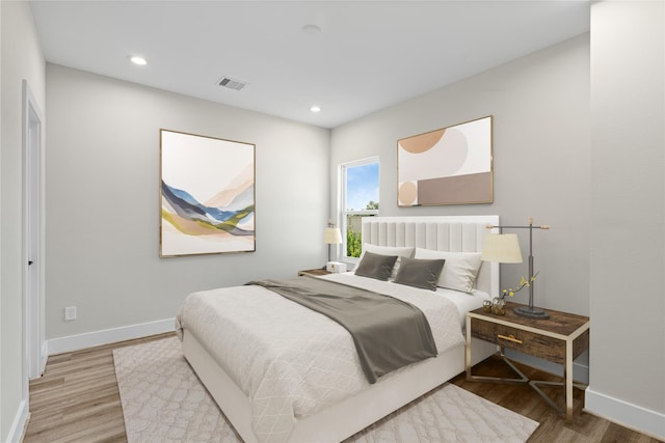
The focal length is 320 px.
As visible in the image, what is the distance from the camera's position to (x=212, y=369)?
7.70 ft

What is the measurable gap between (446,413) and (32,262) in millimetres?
3454

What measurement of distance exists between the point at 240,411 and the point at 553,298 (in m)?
2.65

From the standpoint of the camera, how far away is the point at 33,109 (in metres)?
2.44

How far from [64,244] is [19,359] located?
5.14ft

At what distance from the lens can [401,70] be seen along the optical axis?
10.7 ft

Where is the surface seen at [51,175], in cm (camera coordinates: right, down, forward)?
(-274, -45, 316)

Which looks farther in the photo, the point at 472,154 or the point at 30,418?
the point at 472,154

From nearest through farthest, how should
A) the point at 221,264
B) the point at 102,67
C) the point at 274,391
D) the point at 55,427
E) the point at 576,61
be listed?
the point at 274,391 → the point at 55,427 → the point at 576,61 → the point at 102,67 → the point at 221,264

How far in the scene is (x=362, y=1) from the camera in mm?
2254

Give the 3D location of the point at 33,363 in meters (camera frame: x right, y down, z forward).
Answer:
(-2.47, 1.18, 2.69)

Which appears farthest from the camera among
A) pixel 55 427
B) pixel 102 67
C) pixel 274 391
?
pixel 102 67

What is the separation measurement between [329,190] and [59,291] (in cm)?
361

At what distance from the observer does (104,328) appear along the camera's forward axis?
11.3 ft

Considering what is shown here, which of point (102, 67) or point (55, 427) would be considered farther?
point (102, 67)

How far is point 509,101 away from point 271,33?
7.44 ft

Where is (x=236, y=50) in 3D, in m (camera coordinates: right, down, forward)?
(-0.86, -1.53, 2.90)

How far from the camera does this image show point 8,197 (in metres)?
1.79

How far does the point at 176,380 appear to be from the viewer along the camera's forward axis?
265 cm

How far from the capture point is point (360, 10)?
2.36 metres

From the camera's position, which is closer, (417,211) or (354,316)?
(354,316)

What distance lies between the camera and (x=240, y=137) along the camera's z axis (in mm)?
4379

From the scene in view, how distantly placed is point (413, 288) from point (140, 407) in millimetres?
2307
